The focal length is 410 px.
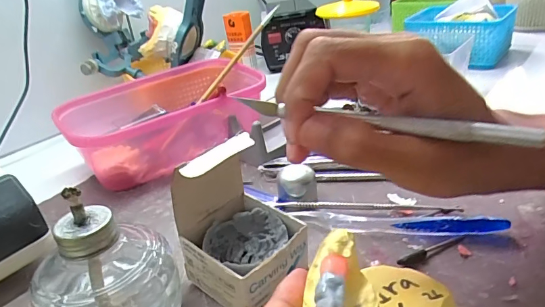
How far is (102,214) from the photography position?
0.210 meters

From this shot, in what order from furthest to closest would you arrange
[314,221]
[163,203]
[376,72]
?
[163,203]
[314,221]
[376,72]

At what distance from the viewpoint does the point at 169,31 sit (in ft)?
1.552

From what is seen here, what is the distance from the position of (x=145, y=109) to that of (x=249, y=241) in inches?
9.93

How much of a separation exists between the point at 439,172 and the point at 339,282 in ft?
0.258

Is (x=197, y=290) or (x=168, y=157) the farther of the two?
(x=168, y=157)

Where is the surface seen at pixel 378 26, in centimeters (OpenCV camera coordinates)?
(23.5, -28.3, 90.3)

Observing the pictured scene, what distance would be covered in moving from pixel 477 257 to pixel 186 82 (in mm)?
347

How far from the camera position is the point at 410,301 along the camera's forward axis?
181mm

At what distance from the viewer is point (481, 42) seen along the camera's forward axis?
20.86 inches

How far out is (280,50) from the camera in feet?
2.089

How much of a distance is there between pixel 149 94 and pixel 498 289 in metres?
0.369

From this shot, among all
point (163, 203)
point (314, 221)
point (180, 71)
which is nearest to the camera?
point (314, 221)

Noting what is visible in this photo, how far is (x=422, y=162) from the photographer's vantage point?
18.0cm

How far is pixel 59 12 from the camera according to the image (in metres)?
0.481

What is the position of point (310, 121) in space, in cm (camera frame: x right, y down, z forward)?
(1.7, -1.4, 18.2)

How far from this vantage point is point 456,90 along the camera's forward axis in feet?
0.601

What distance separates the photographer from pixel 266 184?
0.353 m

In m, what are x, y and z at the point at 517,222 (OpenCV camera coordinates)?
(0.163, 0.046, 0.271)

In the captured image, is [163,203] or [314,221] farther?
[163,203]

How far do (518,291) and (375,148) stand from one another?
4.99 inches

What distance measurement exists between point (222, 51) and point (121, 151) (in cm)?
19.7

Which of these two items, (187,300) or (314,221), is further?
(314,221)
